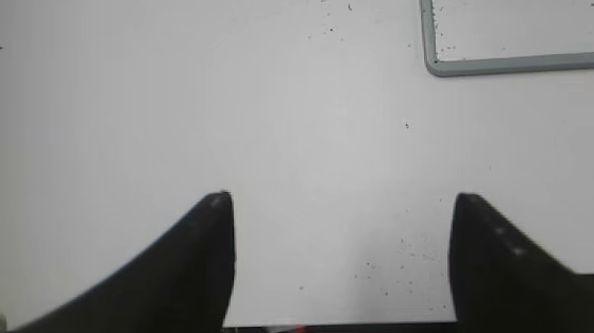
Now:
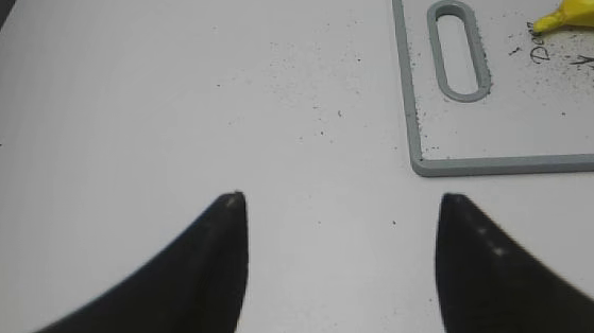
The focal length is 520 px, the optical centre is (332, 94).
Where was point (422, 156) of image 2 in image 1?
[437, 57]
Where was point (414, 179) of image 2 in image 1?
[430, 79]
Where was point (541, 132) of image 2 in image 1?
[566, 26]
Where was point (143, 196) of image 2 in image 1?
[154, 102]
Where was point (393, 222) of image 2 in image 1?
[407, 124]
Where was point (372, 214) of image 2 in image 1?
[384, 119]
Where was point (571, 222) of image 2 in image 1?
[586, 124]
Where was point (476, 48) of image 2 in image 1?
out of view
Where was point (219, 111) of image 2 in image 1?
[221, 7]
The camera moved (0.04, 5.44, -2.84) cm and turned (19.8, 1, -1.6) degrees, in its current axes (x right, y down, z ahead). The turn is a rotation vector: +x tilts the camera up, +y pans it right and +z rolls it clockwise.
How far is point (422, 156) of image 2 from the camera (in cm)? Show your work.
In image 1: (437, 57)
Lens distortion: small
Corrected for the turn = (437, 57) rotated by (-19.8, -1, 1.6) degrees = (430, 243)
Disparity in y = 243 - 156 = 87 px
Pixels from centre = 243 - 94 = 149 px
Depth = (focal length * move down - pixels from centre * move ahead) / disparity = (520 * 5.44 - 149 * (-2.84)) / 87 = (2828.8 - (-423.16)) / 87 = 3251.96 / 87 = 37.4 cm
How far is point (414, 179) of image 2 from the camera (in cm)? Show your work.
In image 1: (430, 79)
Lens distortion: small
Corrected for the turn = (430, 79) rotated by (-19.8, -1, 1.6) degrees = (423, 267)
Disparity in y = 267 - 179 = 88 px
Pixels from centre = 267 - 94 = 173 px
Depth = (focal length * move down - pixels from centre * move ahead) / disparity = (520 * 5.44 - 173 * (-2.84)) / 88 = (2828.8 - (-491.32)) / 88 = 3320.12 / 88 = 37.7 cm
